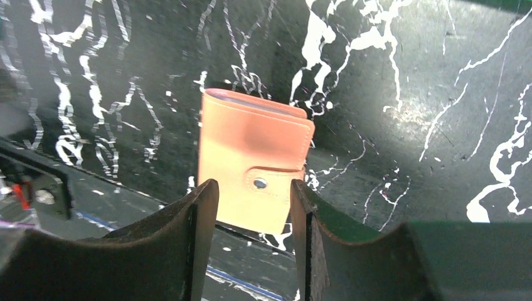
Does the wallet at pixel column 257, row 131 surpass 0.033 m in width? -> yes
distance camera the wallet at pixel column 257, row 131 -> ~18.2 cm
